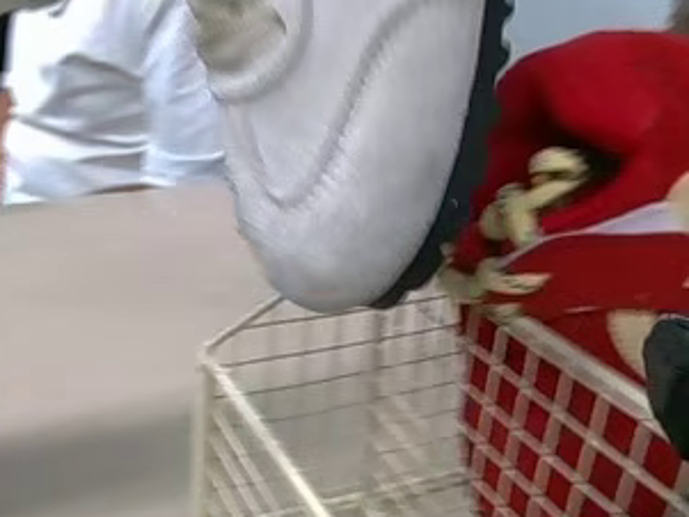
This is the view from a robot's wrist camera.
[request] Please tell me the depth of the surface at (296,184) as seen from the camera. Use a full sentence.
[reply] From the lens, the surface at (296,184) is about 18.7cm away.
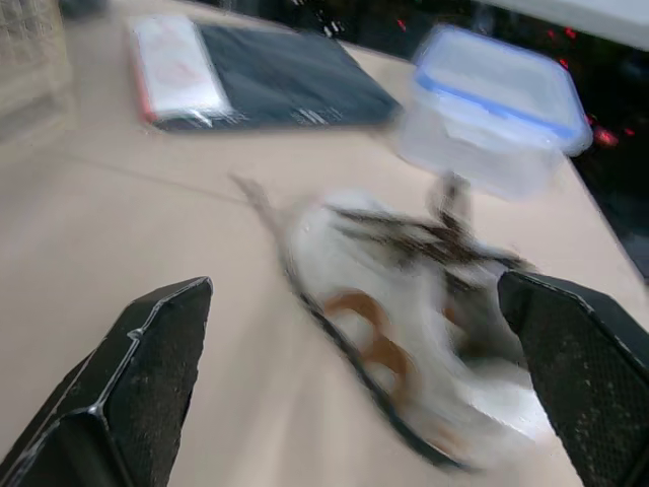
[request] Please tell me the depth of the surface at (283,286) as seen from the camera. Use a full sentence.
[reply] From the lens, the surface at (283,286) is about 21.9cm away.
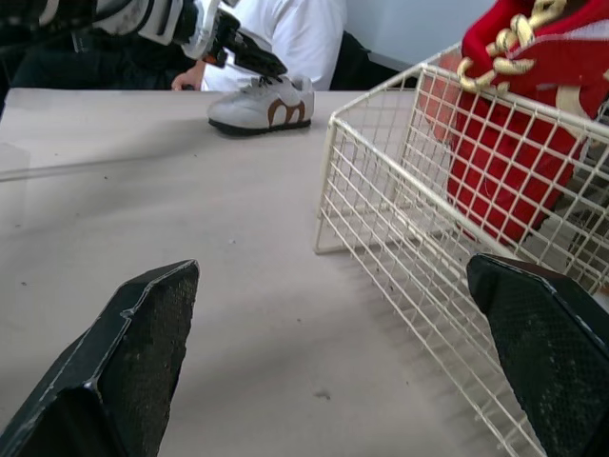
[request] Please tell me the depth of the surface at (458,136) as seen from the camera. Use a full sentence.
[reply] From the lens, the surface at (458,136) is about 23.4cm away.
